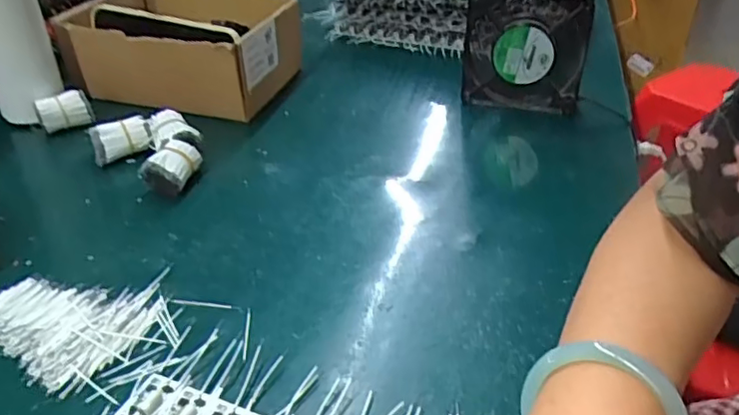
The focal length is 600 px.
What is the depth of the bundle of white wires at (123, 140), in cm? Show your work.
Edges: (93, 147), (149, 133)
True size ≈ 5.3 cm
Apparent size = √((149 − 93)² + (147 − 133)²) = 58 px
Depth = focal length × true size / apparent size = 600 × 5.3 / 58 = 54.8 cm
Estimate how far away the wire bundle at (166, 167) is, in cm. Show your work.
Edges: (188, 143), (152, 189)
True size ≈ 5.0 cm
Apparent size = √((188 − 152)² + (189 − 143)²) = 58 px
Depth = focal length × true size / apparent size = 600 × 5.0 / 58 = 51.7 cm
